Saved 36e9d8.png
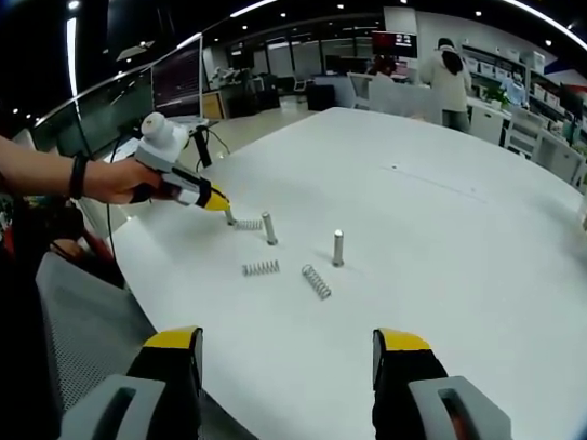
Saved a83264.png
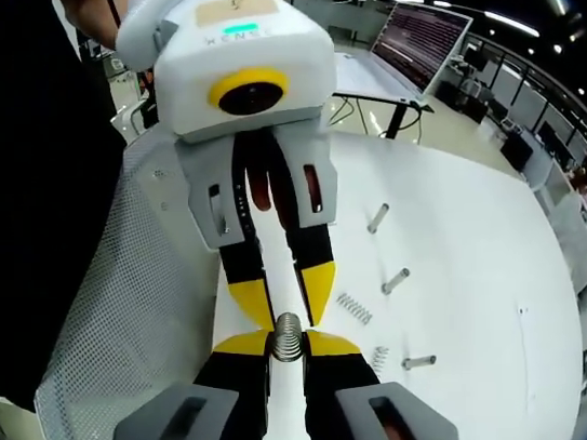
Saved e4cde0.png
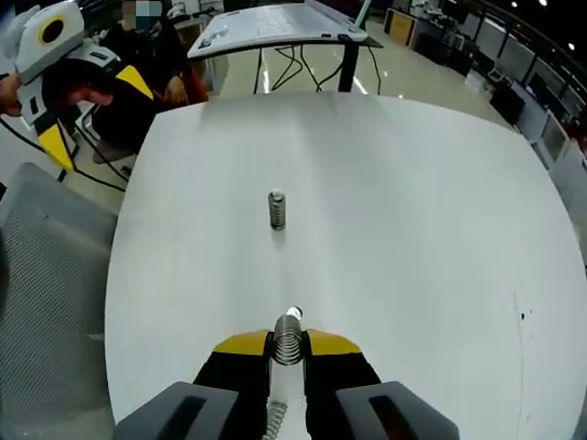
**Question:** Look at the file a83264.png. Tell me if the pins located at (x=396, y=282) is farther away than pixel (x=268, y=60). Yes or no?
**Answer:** yes

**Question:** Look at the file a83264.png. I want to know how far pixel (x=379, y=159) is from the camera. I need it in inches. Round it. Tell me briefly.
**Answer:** About 19in from the camera.

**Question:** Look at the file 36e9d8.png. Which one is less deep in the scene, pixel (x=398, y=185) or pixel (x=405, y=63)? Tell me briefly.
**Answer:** Pixel (x=398, y=185) is closer.

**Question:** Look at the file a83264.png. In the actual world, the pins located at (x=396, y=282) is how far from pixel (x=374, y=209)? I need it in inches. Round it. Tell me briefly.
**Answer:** I'd say 6in.

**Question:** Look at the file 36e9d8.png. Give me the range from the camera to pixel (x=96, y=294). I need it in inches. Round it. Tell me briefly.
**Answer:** It's about 9in away.

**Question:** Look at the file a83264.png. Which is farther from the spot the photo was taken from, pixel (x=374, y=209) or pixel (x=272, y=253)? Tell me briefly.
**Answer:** Pixel (x=374, y=209) is the more distant one.

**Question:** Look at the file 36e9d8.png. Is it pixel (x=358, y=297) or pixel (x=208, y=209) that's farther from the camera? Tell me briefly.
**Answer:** Pixel (x=208, y=209) is farther.

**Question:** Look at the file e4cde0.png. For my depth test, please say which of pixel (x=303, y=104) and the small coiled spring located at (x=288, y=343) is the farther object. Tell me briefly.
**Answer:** Pixel (x=303, y=104) is the more distant one.

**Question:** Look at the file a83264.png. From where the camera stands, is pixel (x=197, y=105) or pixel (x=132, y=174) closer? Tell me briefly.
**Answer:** Pixel (x=197, y=105) is nearer the lens.

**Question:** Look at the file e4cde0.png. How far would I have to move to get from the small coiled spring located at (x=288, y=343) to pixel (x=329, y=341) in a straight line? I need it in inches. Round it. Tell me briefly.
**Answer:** The distance is about 1in.

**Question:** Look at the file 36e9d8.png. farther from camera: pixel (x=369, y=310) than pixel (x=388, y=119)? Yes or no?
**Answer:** no

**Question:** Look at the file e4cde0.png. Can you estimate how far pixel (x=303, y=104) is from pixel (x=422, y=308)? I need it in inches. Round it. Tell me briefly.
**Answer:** I'd say 15in.

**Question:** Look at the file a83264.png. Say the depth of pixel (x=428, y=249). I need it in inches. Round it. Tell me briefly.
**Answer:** Pixel (x=428, y=249) sits about 13in away.

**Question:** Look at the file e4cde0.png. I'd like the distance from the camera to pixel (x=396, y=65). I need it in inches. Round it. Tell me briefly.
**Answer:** The depth is 94in.

